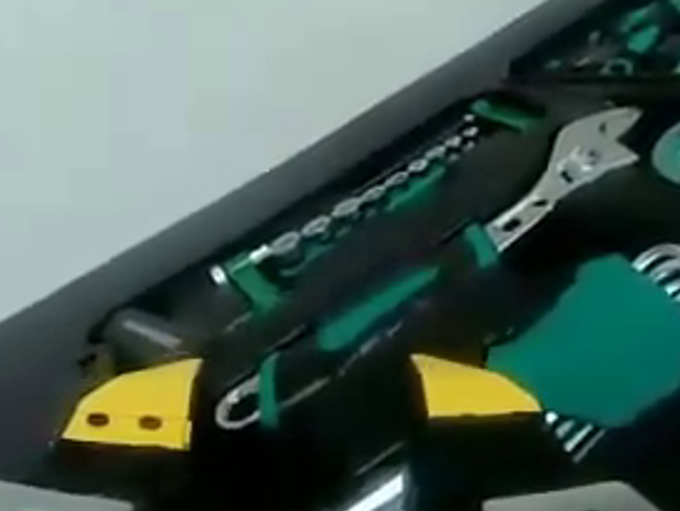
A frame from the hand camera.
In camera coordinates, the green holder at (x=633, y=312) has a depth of 12 cm.
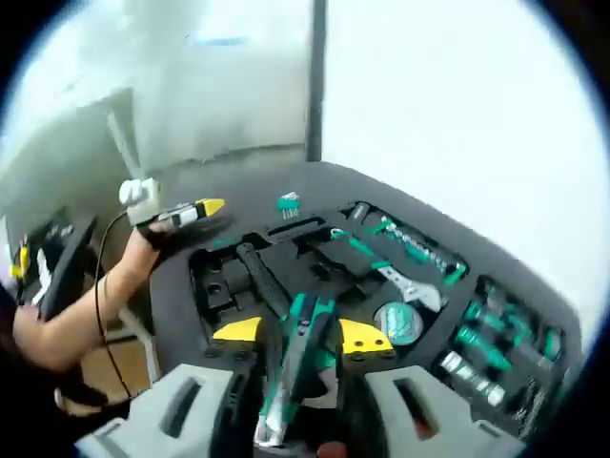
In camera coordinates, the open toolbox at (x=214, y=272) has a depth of 26 cm.
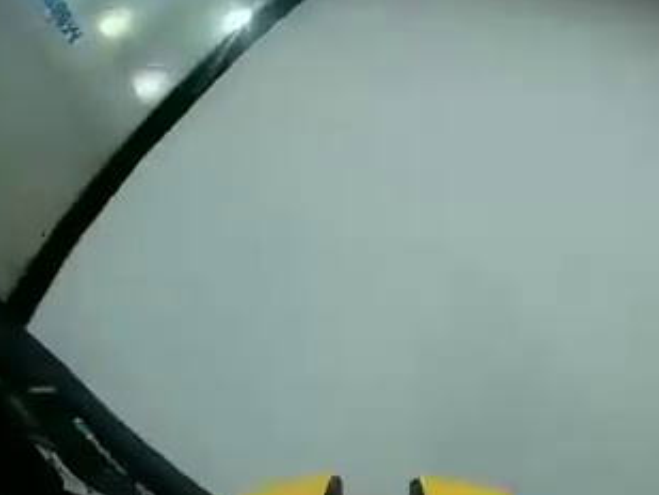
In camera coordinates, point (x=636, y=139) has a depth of 73 cm.
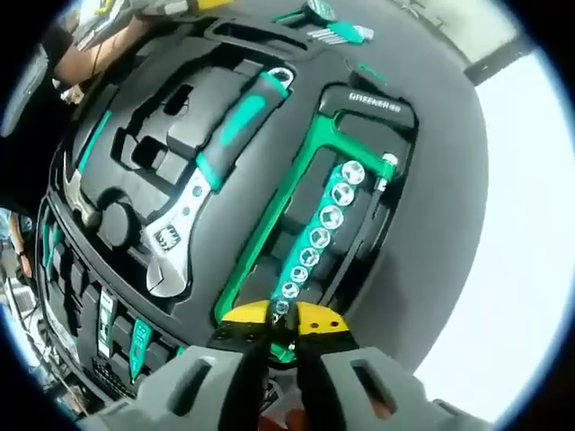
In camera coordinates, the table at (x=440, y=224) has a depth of 17 cm.
